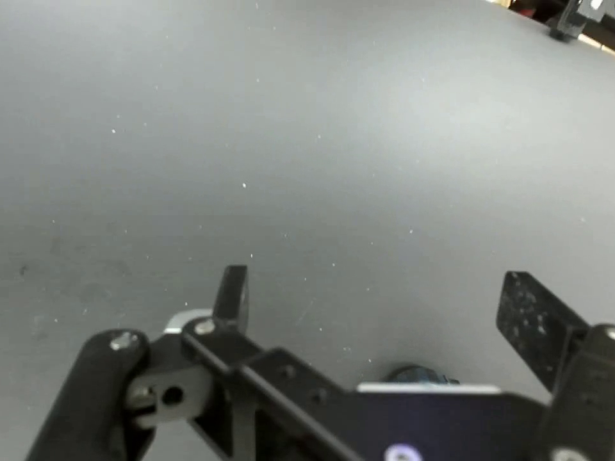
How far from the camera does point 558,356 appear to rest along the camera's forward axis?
130 mm

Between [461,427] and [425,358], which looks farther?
[425,358]

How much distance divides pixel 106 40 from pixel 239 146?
14.5cm

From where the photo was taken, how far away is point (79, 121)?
403mm

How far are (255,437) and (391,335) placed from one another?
327 millimetres

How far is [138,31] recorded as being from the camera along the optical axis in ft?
1.289

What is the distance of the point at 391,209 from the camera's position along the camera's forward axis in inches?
15.76

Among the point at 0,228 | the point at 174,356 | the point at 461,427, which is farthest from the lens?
the point at 0,228

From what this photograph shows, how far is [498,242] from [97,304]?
0.354 m

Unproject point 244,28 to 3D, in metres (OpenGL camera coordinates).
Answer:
(-0.053, 0.168, -0.390)

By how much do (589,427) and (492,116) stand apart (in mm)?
350

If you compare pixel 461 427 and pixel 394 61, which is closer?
pixel 461 427

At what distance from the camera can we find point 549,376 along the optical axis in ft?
0.445

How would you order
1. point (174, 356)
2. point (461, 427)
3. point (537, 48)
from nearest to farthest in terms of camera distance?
point (461, 427) → point (174, 356) → point (537, 48)

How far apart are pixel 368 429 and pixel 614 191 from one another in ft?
1.319

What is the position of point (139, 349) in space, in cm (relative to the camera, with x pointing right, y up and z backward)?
(-3.7, -2.7, -10.3)

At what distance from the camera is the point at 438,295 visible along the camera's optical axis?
1.333 ft

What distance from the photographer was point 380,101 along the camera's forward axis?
392 millimetres

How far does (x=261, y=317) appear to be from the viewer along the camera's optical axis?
0.414 metres

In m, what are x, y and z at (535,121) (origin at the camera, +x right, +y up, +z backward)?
(0.184, 0.088, -0.389)

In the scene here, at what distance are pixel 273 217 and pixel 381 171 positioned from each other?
0.100 metres

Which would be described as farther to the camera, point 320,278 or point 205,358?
point 320,278

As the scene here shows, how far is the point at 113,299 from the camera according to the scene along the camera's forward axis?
16.43 inches
